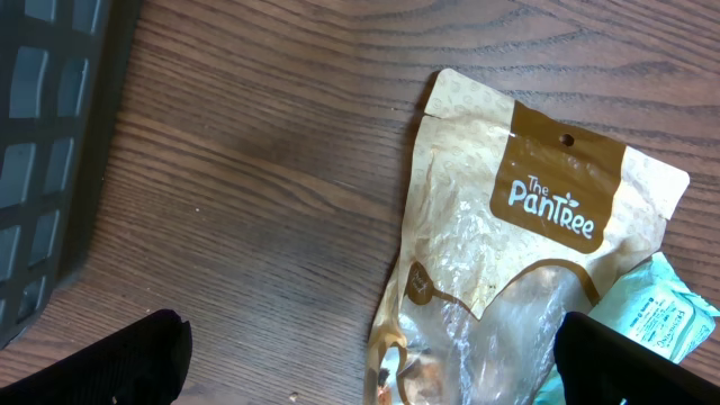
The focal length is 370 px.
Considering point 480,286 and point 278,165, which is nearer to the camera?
point 480,286

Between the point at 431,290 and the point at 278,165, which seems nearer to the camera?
the point at 431,290

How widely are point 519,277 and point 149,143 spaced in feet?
0.72

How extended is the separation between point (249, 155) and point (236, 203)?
3.0 centimetres

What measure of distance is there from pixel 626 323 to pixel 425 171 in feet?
0.40

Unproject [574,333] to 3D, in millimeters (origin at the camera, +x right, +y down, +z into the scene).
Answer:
(51, 31, 87)

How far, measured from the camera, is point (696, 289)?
0.22m

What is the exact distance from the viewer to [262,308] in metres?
0.23

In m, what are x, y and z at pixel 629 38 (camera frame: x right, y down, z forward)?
(0.141, -0.087, 0.190)

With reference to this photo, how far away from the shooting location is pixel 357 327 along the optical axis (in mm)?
233

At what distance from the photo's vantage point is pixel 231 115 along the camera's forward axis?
20.8 centimetres

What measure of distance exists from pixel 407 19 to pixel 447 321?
15.8 centimetres

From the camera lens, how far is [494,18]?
0.19 meters

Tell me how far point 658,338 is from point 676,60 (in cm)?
14.4

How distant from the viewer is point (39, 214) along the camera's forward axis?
16.2cm

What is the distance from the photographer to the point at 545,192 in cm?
18.3

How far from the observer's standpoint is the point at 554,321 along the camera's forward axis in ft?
0.65

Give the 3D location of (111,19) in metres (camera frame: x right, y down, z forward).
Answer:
(-0.118, -0.087, 0.171)

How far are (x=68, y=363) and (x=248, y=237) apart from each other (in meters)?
0.16

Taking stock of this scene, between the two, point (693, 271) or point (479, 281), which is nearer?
point (479, 281)

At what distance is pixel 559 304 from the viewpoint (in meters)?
0.20
